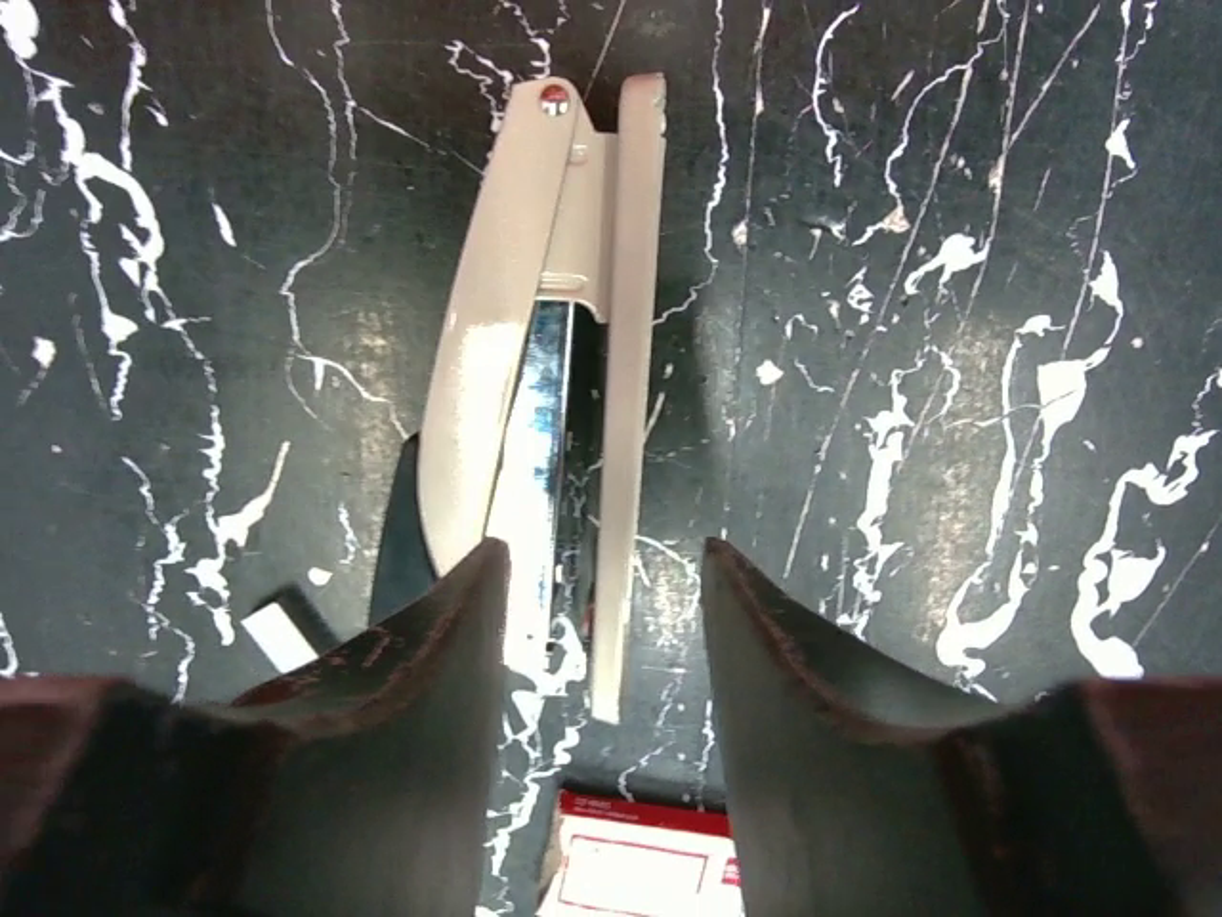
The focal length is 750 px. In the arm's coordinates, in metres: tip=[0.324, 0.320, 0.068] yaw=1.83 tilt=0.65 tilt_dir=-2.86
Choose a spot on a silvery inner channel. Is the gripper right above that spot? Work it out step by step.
Silvery inner channel: at (541, 409)
Spot straight below the gripper: (612, 529)
Error right in the image ≈ -0.017 m
Error up in the image ≈ 0.027 m
Image right, in the arm's axes = (cos(yaw), sin(yaw)) = (cos(1.83), sin(1.83)) = (-0.256, 0.967)
Image up, in the arm's axes = (-sin(yaw), cos(yaw)) = (-0.967, -0.256)
Move = error right × image right + error up × image up = -0.017 × (-0.256, 0.967) + 0.027 × (-0.967, -0.256) = (-0.022, -0.023) m
New position = tip + move = (0.324, 0.320) + (-0.022, -0.023) = (0.302, 0.297) m
Length of the move = √((-0.022)² + (-0.023)²) = 0.032 m
Lined up (within 0.02 m)? 0.032 ≥ 0.02, so no
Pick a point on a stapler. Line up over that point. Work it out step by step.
Stapler: at (554, 325)
Spot straight below the gripper: (612, 529)
Error right in the image ≈ -0.013 m
Error up in the image ≈ 0.046 m
Image right, in the arm's axes = (cos(yaw), sin(yaw)) = (cos(1.83), sin(1.83)) = (-0.256, 0.967)
Image up, in the arm's axes = (-sin(yaw), cos(yaw)) = (-0.967, -0.256)
Move = error right × image right + error up × image up = -0.013 × (-0.256, 0.967) + 0.046 × (-0.967, -0.256) = (-0.041, -0.024) m
New position = tip + move = (0.324, 0.320) + (-0.041, -0.024) = (0.283, 0.296) m
Length of the move = √((-0.041)² + (-0.024)²) = 0.048 m
Lined up before moving (within 0.02 m)? 0.048 ≥ 0.02, so no
